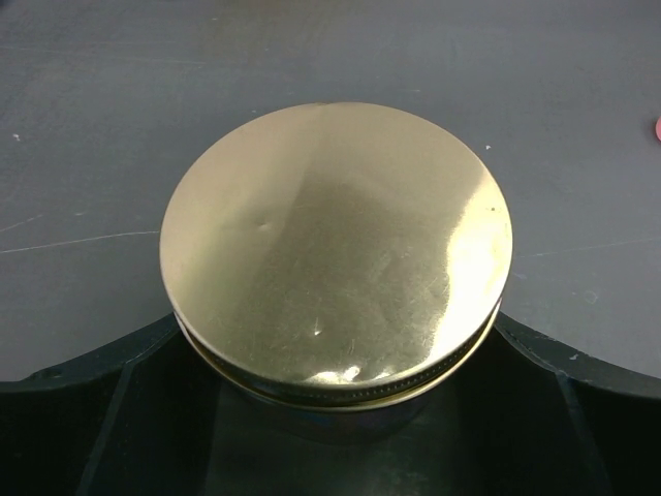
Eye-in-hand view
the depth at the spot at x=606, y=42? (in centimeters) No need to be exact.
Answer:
~24 centimeters
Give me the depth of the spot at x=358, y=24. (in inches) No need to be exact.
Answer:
~10 inches
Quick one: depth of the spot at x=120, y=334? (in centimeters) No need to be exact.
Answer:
~15 centimeters
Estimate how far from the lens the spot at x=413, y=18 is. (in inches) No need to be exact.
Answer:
~10 inches
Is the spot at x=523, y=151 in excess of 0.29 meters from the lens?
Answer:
no
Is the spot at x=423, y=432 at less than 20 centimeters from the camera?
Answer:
yes
